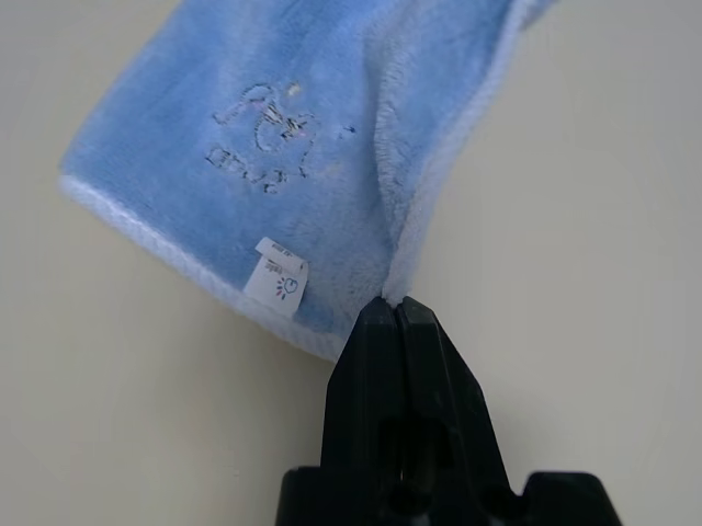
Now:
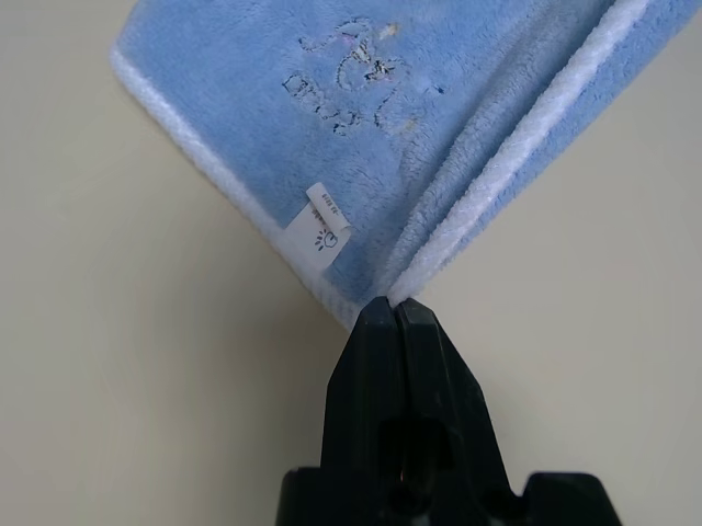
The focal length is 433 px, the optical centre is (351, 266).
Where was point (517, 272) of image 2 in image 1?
[510, 435]
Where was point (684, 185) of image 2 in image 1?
[690, 339]
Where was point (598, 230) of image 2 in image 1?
[597, 388]
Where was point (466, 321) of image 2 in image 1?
hidden
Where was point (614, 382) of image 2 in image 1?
out of view
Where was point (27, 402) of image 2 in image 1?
out of view
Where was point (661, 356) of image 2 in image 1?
out of view
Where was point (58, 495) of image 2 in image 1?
out of view
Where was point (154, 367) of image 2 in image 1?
out of view
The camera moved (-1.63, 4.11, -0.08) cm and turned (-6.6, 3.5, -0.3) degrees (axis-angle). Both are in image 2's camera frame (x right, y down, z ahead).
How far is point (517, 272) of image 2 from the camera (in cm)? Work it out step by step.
In image 1: (510, 435)
Lens distortion: small
Corrected for the turn = (510, 435) rotated by (6.6, -3.5, 0.3) degrees = (475, 378)
Parallax in y = 378 - 272 = 106 px
Pixels from centre = 378 - 266 = 112 px
Depth = (focal length * move down - pixels from centre * move ahead) / parallax = (433 * 4.11 - 112 * (-0.08)) / 106 = (1779.63 - (-8.96)) / 106 = 1788.59 / 106 = 16.9 cm
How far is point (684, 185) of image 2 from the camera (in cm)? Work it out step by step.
In image 1: (690, 339)
Lens distortion: small
Corrected for the turn = (690, 339) rotated by (6.6, -3.5, 0.3) degrees = (645, 288)
Parallax in y = 288 - 185 = 103 px
Pixels from centre = 288 - 266 = 22 px
Depth = (focal length * move down - pixels from centre * move ahead) / parallax = (433 * 4.11 - 22 * (-0.08)) / 103 = (1779.63 - (-1.76)) / 103 = 1781.39 / 103 = 17.3 cm
